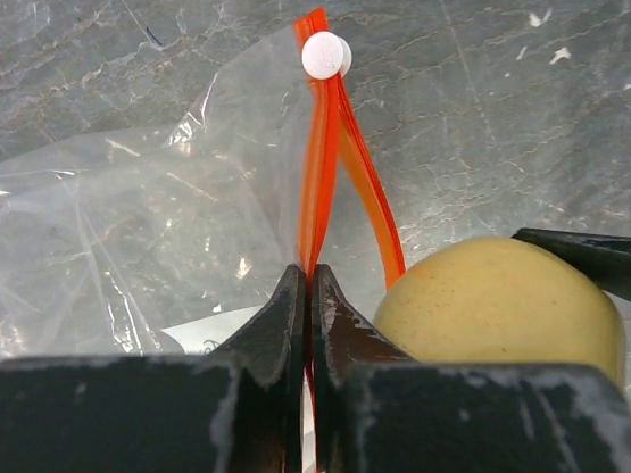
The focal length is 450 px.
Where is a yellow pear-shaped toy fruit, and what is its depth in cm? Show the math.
Location: (492, 298)
Opposite edges: (391, 289), (619, 319)
Size in the image = sqrt((619 - 391)^2 + (319 - 289)^2) = 230 px
Actual size ≈ 6.5 cm
Depth = focal length * actual size / size in the image = 450 * 6.5 / 230 = 12.7 cm
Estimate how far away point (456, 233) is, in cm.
27.4
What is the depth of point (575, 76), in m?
0.25
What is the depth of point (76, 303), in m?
0.27
